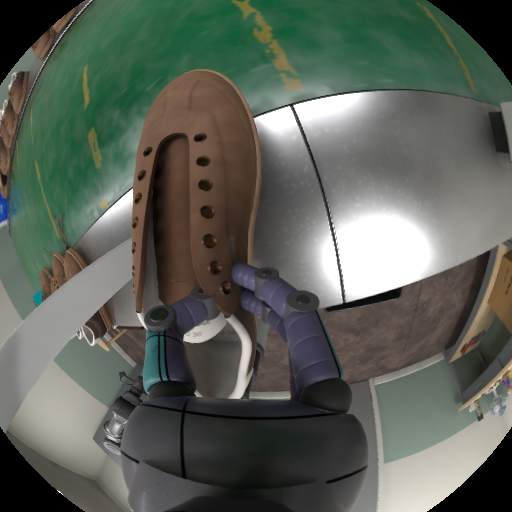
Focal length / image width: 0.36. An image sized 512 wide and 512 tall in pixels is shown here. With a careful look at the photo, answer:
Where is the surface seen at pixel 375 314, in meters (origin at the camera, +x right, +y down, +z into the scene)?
(0.883, 0.432, 1.127)

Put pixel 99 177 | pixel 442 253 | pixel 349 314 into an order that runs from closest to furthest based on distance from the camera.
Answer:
pixel 442 253 → pixel 99 177 → pixel 349 314

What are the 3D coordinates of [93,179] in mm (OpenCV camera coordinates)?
(-267, -126, 203)

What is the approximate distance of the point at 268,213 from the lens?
0.596ft

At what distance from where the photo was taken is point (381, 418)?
3.530 feet

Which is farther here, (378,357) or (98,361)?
(98,361)

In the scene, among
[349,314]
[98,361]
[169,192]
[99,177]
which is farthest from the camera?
[98,361]

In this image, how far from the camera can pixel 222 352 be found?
0.161 metres

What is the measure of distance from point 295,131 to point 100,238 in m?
0.336

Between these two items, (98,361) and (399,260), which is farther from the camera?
(98,361)

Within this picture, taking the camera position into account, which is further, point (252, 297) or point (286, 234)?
point (286, 234)

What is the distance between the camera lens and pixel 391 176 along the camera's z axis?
0.139m

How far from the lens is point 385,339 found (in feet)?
4.044

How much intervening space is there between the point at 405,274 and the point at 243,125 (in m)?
0.239

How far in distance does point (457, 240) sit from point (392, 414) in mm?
2240

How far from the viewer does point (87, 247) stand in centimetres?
26.4

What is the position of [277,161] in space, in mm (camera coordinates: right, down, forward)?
(20, -88, 157)

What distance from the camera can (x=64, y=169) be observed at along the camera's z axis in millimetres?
201

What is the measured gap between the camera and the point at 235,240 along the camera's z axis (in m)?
0.091

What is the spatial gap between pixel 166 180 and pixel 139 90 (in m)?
0.204

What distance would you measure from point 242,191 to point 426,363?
8.941 ft

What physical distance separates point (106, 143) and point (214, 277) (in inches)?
11.15

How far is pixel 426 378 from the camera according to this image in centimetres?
113.6
